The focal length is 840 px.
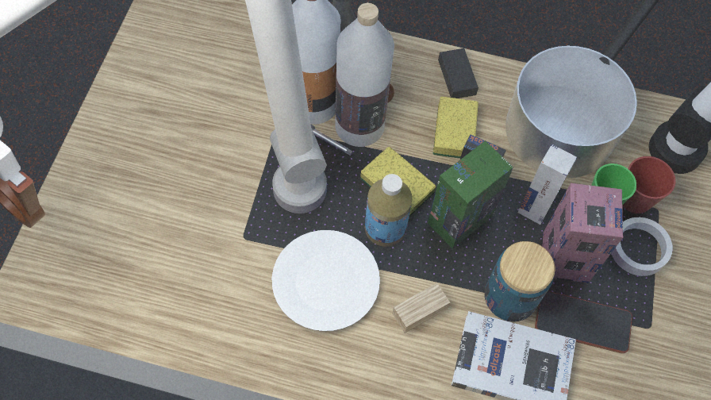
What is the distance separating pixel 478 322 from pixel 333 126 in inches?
17.11

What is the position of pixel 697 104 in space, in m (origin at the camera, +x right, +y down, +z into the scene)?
(0.548, -0.153, 1.350)

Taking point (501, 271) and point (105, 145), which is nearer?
point (501, 271)

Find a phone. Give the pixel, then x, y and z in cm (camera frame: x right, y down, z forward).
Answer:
[585,321], at (36.4, 19.3, 133.4)

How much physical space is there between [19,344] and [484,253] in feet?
2.71

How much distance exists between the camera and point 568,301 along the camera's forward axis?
1.35m

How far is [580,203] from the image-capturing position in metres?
1.24

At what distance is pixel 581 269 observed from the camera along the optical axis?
4.358 feet

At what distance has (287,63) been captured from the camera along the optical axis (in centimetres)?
105.9

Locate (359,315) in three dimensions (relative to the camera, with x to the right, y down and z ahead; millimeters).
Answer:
(7, 181, 1318)

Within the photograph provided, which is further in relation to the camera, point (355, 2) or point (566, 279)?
point (355, 2)

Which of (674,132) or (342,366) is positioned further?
(674,132)

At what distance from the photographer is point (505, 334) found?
1.31m

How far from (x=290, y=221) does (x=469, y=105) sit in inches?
14.88

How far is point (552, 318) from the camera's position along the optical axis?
1.33 meters

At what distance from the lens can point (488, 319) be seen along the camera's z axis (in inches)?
51.85

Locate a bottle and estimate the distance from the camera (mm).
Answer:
(387,210), 1286 mm

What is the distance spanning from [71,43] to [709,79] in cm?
194.1

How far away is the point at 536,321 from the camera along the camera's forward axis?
4.373 feet

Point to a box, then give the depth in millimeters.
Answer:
(547, 183), 1309 millimeters
